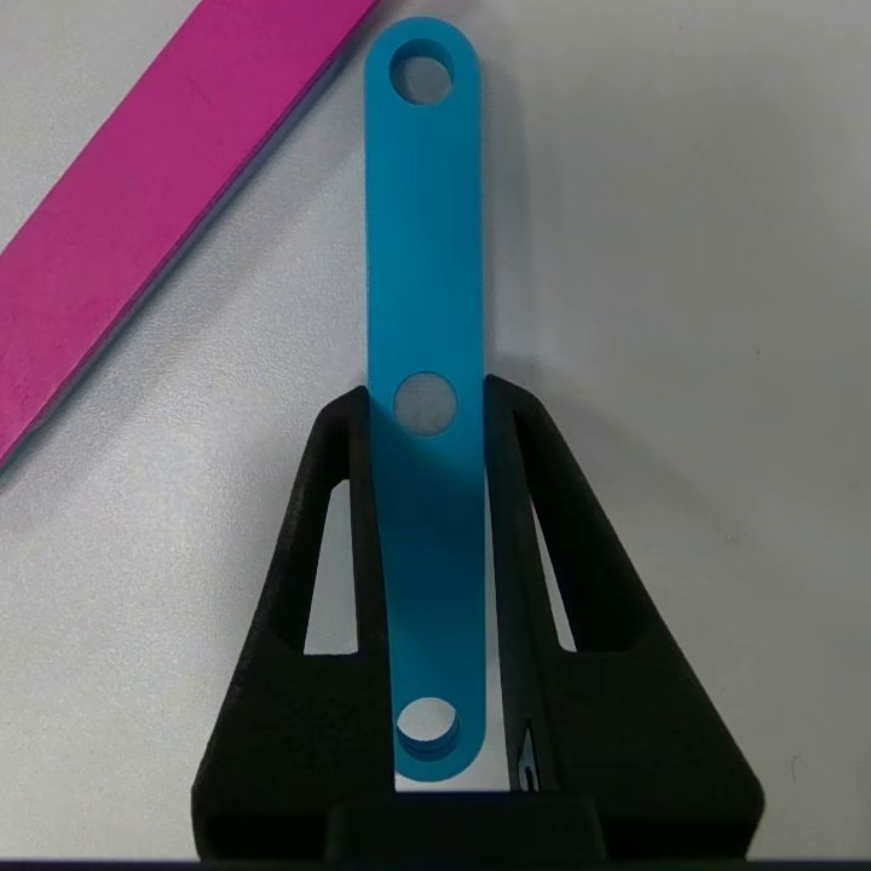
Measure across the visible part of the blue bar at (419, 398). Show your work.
Real size: about 1.8 cm
Opposite edges: (370, 399), (483, 398)
Size in the image = sqrt((483 - 370)^2 + (399 - 398)^2) = 113 px
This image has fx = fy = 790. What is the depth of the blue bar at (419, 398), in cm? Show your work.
Distance = focal length * real size / size in the image = 790 * 1.8 / 113 = 12.6 cm
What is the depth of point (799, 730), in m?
0.145
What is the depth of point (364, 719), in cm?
7.9
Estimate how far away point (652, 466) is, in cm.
13.8
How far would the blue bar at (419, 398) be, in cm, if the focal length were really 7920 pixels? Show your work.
Distance = focal length * real size / size in the image = 7920 * 1.8 / 113 = 126.2 cm
